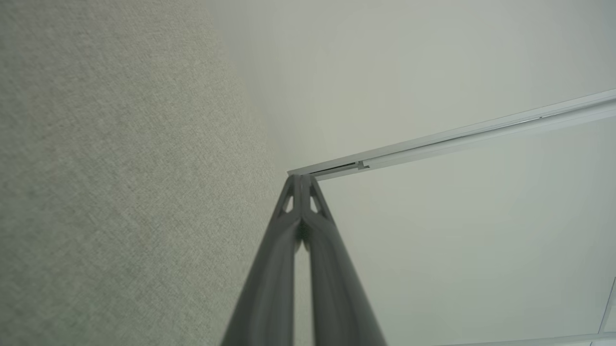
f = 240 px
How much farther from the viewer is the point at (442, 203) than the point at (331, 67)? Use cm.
14.8 cm
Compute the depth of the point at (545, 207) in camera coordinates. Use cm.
70.5 cm
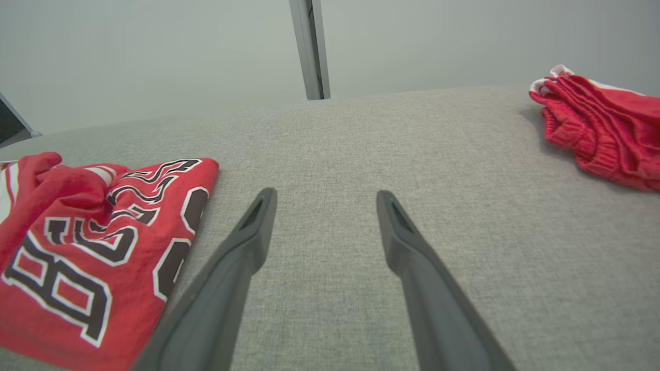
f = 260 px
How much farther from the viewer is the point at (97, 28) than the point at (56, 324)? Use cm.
47.2 cm
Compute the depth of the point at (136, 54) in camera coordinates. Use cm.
62.9 cm
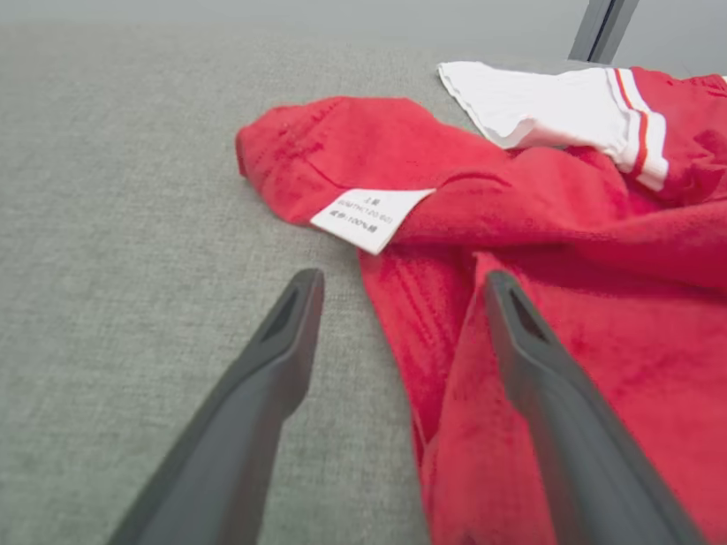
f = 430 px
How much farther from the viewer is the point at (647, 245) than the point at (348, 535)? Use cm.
2.5 cm
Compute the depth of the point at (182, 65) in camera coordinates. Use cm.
25.8 cm
